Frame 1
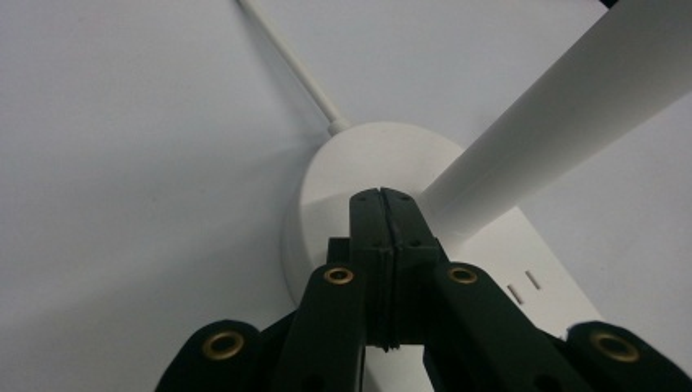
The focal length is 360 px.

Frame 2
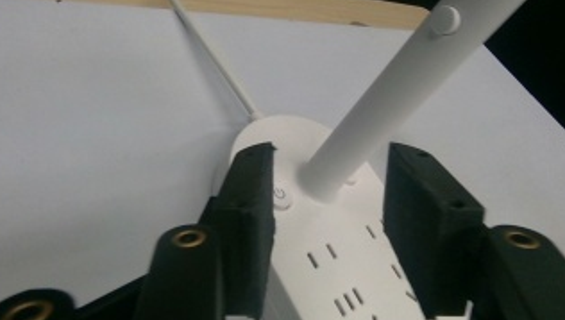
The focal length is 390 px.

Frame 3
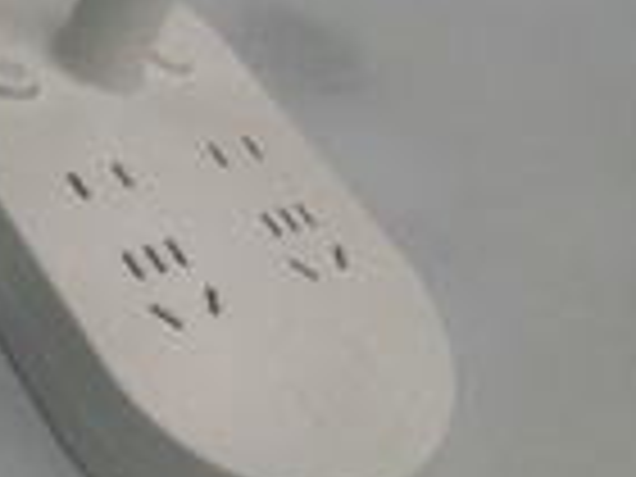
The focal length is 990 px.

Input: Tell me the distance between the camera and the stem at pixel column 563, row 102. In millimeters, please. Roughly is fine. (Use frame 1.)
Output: 75 mm
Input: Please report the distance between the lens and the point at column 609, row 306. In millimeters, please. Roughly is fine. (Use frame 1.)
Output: 187 mm
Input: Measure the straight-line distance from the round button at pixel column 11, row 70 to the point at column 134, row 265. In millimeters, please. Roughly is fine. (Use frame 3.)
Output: 59 mm
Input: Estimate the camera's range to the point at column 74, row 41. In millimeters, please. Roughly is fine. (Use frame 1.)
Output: 153 mm
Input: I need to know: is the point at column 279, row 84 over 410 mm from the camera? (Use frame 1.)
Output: nope
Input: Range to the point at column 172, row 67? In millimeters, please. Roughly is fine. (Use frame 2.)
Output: 262 mm
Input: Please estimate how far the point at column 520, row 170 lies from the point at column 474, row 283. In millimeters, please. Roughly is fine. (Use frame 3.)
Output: 79 mm
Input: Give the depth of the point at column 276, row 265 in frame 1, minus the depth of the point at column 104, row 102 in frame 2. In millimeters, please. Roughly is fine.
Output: -87 mm
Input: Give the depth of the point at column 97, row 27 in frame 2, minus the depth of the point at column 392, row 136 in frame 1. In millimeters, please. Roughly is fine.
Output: 104 mm
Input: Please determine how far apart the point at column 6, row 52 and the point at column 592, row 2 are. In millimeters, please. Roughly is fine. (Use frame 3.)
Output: 377 mm
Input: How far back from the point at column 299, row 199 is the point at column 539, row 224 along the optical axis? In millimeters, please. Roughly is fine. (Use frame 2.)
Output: 152 mm
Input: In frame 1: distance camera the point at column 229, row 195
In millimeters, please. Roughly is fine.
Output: 142 mm
